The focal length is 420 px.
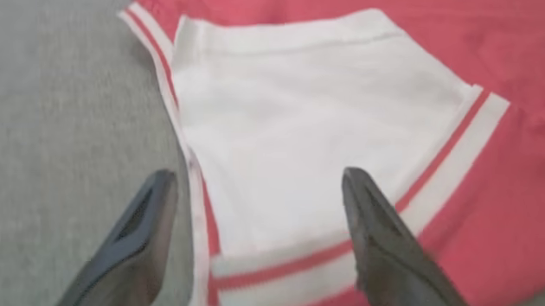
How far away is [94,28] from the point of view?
0.198m

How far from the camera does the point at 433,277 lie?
75mm

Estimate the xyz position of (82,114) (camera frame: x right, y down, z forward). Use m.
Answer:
(-0.074, -0.015, 0.161)

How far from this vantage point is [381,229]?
8.6 centimetres

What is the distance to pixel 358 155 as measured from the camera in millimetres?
166

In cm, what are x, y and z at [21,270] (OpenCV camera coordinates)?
(-7.4, 3.5, 12.0)

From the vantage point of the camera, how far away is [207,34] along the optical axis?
196 millimetres

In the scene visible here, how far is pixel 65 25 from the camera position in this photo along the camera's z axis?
0.196 m

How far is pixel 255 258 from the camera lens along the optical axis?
12.5cm

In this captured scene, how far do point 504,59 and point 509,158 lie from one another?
0.291ft

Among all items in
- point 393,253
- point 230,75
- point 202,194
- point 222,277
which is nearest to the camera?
point 393,253

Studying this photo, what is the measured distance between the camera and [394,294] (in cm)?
7.9

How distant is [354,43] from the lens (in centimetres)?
20.4

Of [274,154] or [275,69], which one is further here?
[275,69]

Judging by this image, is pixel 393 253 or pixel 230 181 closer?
pixel 393 253

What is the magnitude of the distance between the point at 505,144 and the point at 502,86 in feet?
0.179

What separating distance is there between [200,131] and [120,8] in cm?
10.1

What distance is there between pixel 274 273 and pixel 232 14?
0.145m

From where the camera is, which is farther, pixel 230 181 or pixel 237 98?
pixel 237 98

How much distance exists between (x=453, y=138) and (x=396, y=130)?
2.4cm

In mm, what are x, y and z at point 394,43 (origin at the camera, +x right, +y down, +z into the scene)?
(58, -53, 204)

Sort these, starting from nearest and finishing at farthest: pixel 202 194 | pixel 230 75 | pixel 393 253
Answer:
pixel 393 253
pixel 202 194
pixel 230 75

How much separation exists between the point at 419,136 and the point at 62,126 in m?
0.141
